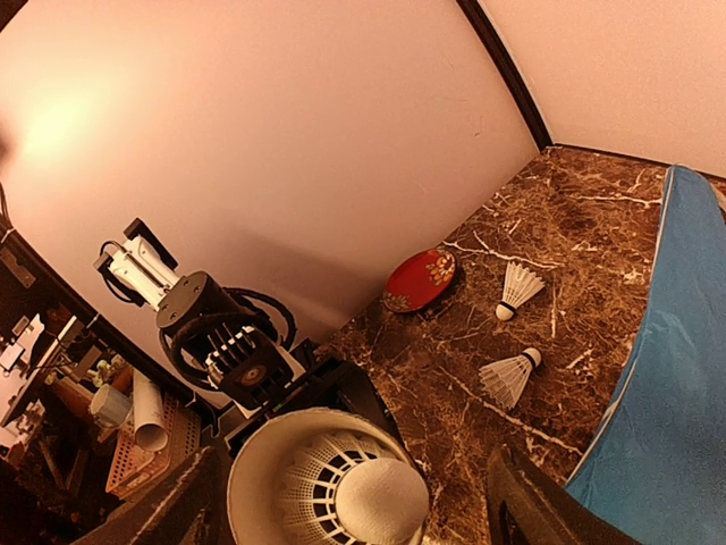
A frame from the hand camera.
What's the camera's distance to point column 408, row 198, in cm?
~78.7 cm

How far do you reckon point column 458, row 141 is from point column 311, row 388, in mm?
~694 mm

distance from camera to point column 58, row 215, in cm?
~58.4 cm

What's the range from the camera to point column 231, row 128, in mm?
~640 mm

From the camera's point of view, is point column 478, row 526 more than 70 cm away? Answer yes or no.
no

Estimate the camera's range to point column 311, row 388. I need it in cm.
~24.0 cm

